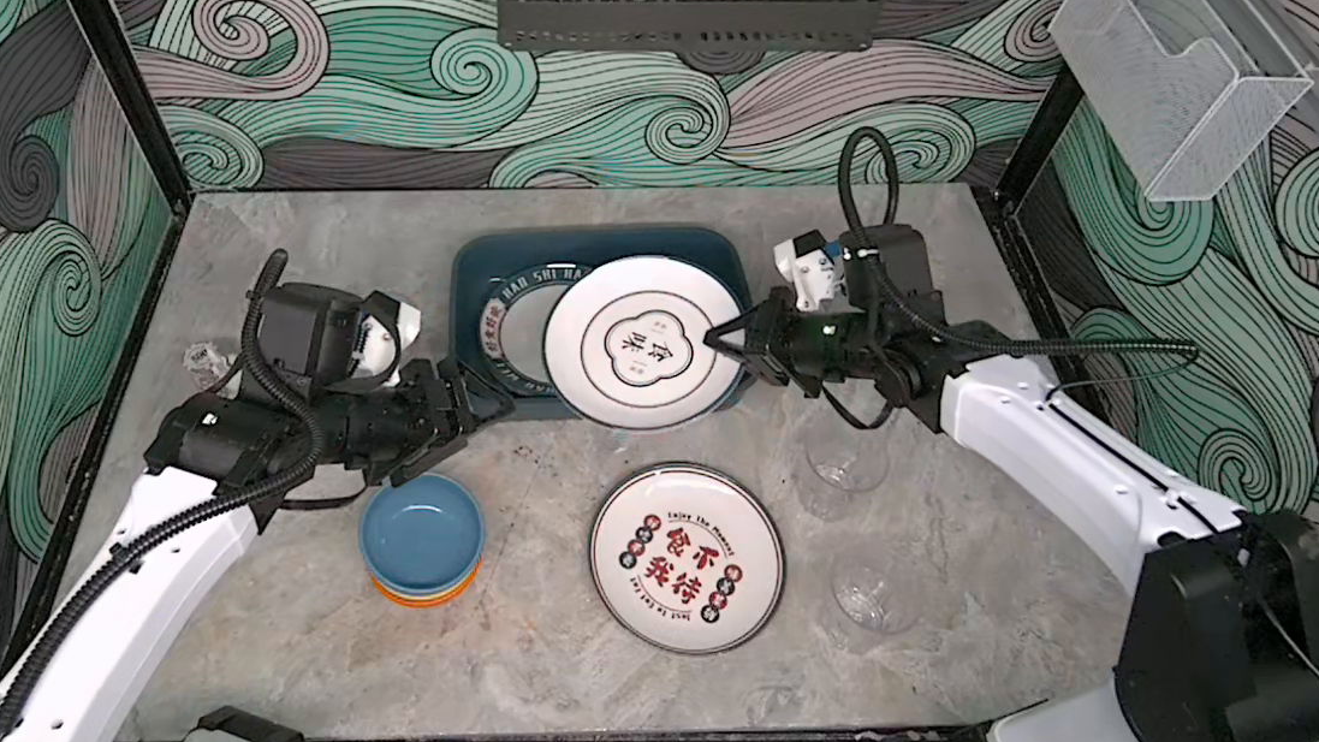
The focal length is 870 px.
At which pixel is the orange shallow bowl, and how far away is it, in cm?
(421, 601), 81.1 cm
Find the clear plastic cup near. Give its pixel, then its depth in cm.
(869, 597), 87.3 cm
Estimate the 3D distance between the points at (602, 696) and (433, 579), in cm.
19.3
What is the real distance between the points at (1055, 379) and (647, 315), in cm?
54.9
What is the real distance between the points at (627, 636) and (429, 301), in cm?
48.1
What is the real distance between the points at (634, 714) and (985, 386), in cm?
45.3
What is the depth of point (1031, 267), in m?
1.235
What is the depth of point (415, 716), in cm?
80.3
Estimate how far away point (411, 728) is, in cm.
79.8
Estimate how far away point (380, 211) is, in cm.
123.2
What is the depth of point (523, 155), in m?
1.248
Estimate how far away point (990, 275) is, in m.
1.166
